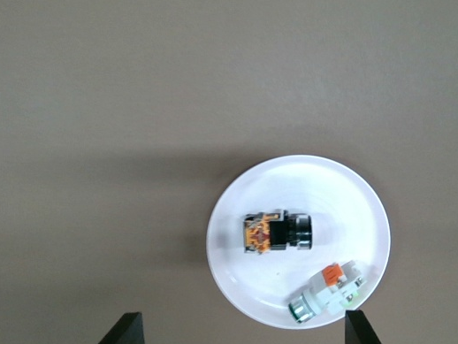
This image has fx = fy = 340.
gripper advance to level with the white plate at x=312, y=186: 19.0 cm
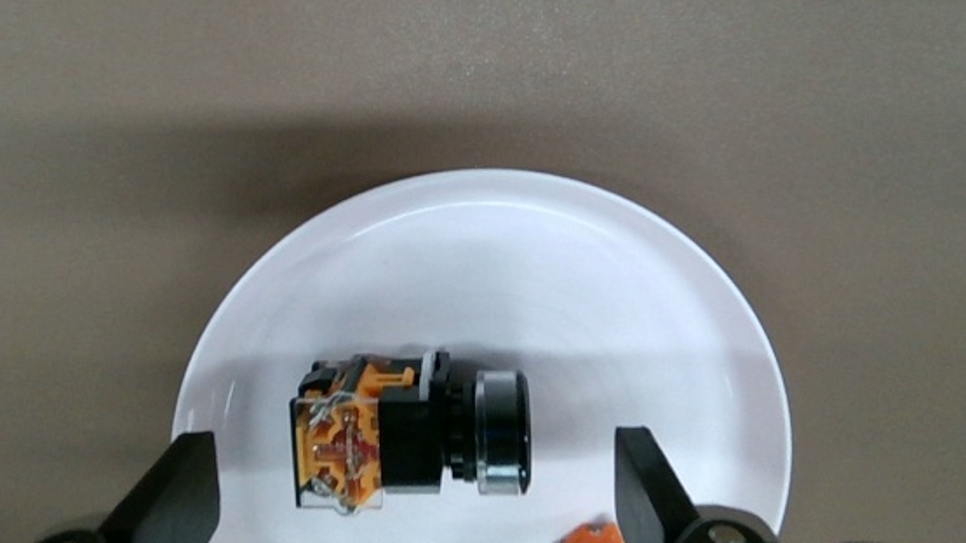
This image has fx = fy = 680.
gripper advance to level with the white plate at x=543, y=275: 4.5 cm
